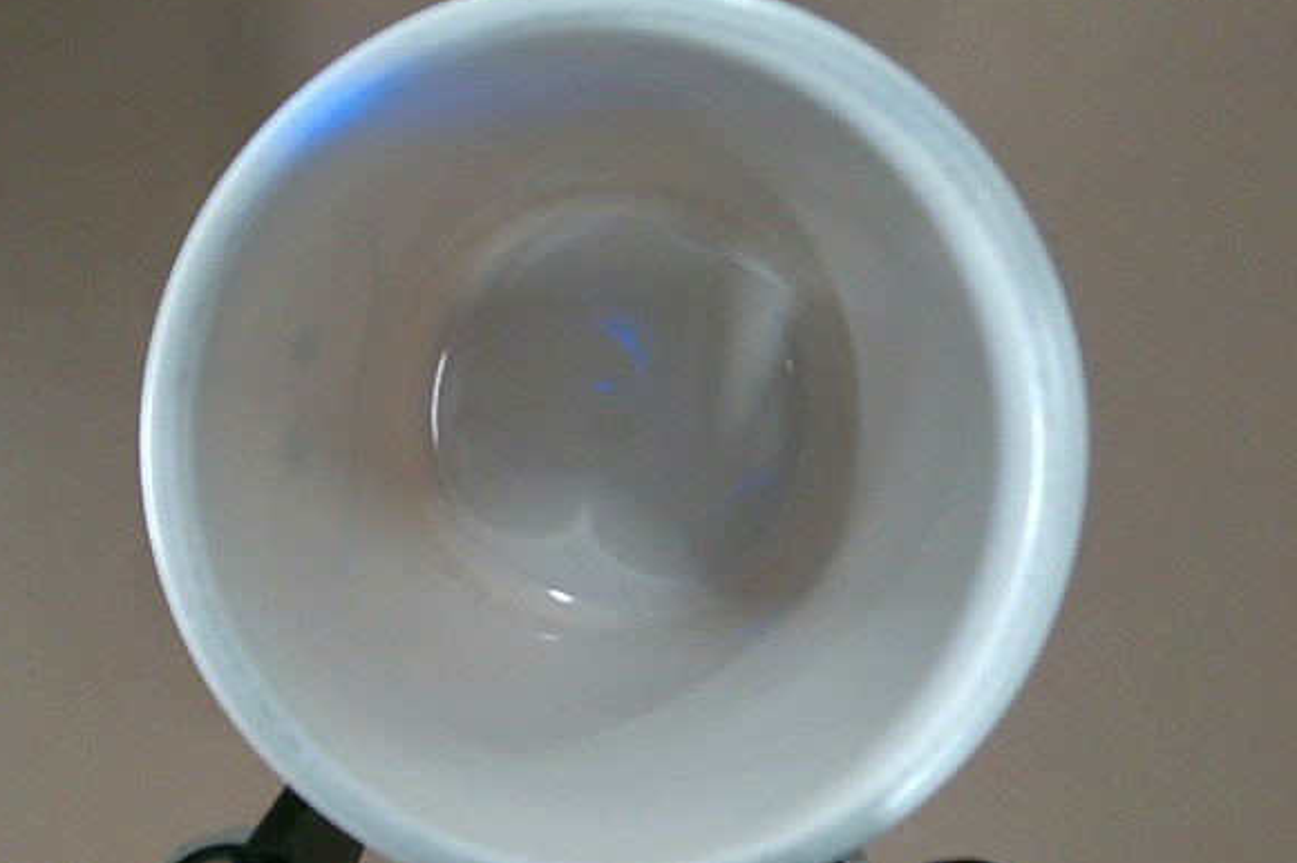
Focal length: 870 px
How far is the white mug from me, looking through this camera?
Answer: ~17.3 centimeters
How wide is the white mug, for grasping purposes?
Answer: ~9.3 centimeters
